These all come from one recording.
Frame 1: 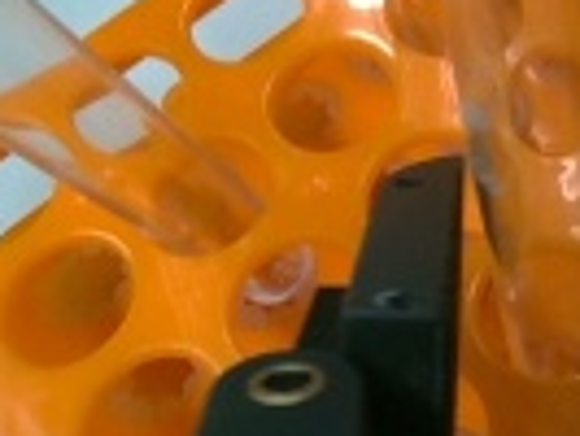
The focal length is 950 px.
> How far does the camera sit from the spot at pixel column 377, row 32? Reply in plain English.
The spot at pixel column 377, row 32 appears at a camera distance of 13.9 cm.
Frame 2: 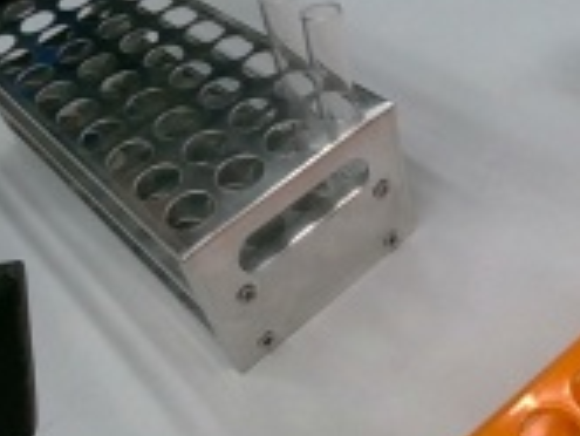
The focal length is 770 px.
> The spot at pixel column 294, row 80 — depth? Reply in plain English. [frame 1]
Measured from the camera, the spot at pixel column 294, row 80 is 14.1 cm away.
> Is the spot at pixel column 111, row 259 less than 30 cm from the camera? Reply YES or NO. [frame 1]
YES
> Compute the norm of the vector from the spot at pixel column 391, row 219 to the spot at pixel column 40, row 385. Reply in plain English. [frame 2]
From the spot at pixel column 391, row 219 to the spot at pixel column 40, row 385 it is 16.8 cm.
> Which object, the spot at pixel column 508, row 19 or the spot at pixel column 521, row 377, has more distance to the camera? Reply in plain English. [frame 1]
As for the spot at pixel column 508, row 19 and the spot at pixel column 521, row 377, the farther away is the spot at pixel column 521, row 377.
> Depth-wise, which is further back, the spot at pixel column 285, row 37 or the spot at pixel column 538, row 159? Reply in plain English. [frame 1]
Of the spot at pixel column 285, row 37 and the spot at pixel column 538, row 159, the one with the larger depth is the spot at pixel column 285, row 37.
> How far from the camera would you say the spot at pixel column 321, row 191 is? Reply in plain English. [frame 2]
The range from the camera to the spot at pixel column 321, row 191 is 30.4 cm.
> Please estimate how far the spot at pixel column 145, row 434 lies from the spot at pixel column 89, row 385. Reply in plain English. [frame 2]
The 3D distance between the spot at pixel column 145, row 434 and the spot at pixel column 89, row 385 comes to 4.0 cm.
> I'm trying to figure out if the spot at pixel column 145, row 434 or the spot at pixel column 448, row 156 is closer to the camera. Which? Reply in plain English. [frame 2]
Of the two, the spot at pixel column 145, row 434 and the spot at pixel column 448, row 156, the one nearest the camera is the spot at pixel column 145, row 434.
